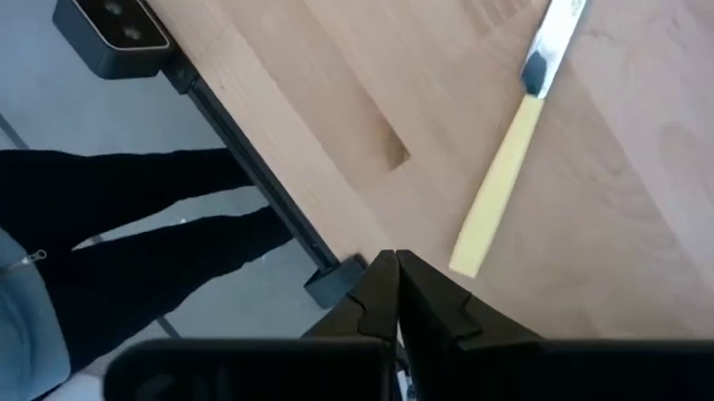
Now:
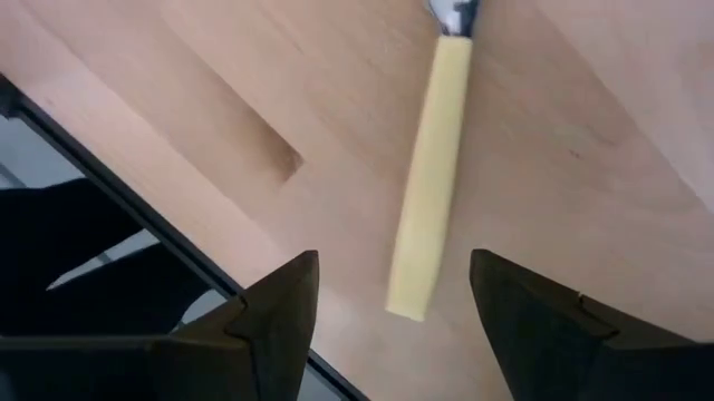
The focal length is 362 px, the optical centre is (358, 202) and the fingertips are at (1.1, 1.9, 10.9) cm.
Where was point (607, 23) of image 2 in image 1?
[623, 105]
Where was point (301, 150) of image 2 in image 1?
[411, 150]
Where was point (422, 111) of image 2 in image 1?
[501, 138]
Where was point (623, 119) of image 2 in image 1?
[624, 160]
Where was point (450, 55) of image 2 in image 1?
[529, 108]
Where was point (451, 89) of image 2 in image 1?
[526, 126]
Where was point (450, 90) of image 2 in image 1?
[525, 127]
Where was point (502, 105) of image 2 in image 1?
[554, 140]
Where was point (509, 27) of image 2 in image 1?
[566, 96]
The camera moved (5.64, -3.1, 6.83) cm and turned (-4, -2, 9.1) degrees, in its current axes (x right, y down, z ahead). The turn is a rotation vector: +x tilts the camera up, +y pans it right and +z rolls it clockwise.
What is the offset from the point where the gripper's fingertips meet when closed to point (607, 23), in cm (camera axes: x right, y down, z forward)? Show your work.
Match in image 1: (623, 105)
Lens distortion: small, but there's too little parallax to triangulate reliably
Estimated depth ~ 9.7 cm
Right of the camera = (x - centre x) * depth / focal length = (607 - 358) * 9.7 / 362 = 6.7 cm
Down from the camera = (y - centre y) * depth / focal length = (23 - 202) * 9.7 / 362 = -4.8 cm
Offset = (right, down, depth) - fingertips = (6.7, -4.8, 9.7) - (1.1, 1.9, 10.9) = (5.6, -6.7, -1.2) cm
Is that point where the fingertips would close? no
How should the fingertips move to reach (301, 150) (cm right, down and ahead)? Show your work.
Match in image 1: (411, 150)
Lens distortion: small
Without the rotation = (411, 150) rotated by (4, 2, -9.1) degrees = (414, 115)
Shift in x = 414 - 301 = 113 px
Pixels from centre = 414 - 358 = 56 px
Depth = (focal length * move right - pixels from centre * move ahead) / shift = (362 * 5.64 - 56 * 6.83) / 113 = (2041.68 - 382.48) / 113 = 1659.2 / 113 = 14.7 cm
Right of the camera = (x - centre x) * depth / focal length = (301 - 358) * 14.7 / 362 = -2.3 cm
Down from the camera = (y - centre y) * depth / focal length = (150 - 202) * 14.7 / 362 = -2.1 cm
Offset = (right, down, depth) - fingertips = (-2.3, -2.1, 14.7) - (1.1, 1.9, 10.9) = (-3.4, -4.0, 3.8) cm
Is that point where the fingertips would close? no
